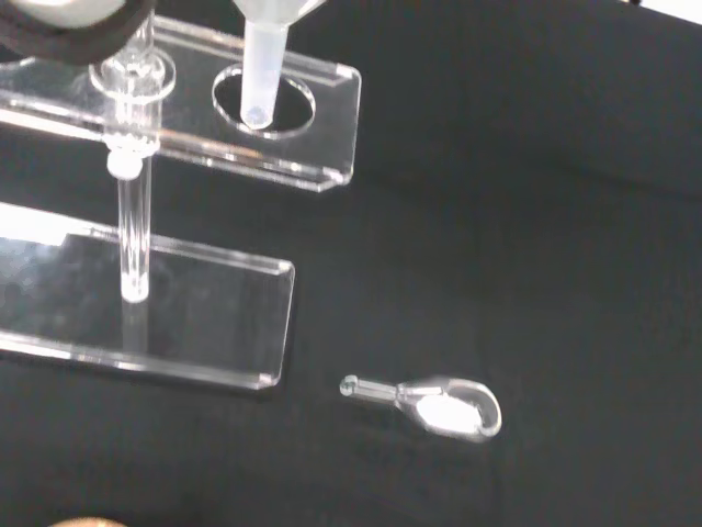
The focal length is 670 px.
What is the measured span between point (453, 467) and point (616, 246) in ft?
0.887

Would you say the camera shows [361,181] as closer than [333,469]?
No

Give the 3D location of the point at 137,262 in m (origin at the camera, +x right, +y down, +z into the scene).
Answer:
(-0.129, -0.001, 0.402)

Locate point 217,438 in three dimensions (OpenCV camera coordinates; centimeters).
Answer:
(-8.0, 10.2, 39.5)

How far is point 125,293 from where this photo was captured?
1.399 ft

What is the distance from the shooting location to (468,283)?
51.5 cm

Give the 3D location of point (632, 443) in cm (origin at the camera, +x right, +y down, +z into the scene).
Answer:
(19.4, 12.5, 47.2)

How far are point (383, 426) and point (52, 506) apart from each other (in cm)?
19.3

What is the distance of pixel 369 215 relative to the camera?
1.732 feet

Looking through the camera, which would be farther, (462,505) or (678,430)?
(678,430)

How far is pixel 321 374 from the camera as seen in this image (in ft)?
1.434

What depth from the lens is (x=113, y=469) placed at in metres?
0.371

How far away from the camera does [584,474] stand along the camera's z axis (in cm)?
44.7

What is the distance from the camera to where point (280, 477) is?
39.2 cm

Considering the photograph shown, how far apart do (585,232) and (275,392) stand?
1.037ft

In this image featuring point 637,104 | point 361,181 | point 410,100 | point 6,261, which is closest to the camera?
point 6,261

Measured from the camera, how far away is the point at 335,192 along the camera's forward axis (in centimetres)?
53.3

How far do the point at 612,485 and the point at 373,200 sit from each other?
0.268 metres

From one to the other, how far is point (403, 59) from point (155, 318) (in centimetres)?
37.3

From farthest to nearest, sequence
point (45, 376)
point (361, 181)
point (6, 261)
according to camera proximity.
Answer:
point (361, 181) > point (6, 261) > point (45, 376)

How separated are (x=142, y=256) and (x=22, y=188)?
124 millimetres

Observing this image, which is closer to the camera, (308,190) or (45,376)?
(45,376)

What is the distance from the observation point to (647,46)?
0.800 metres
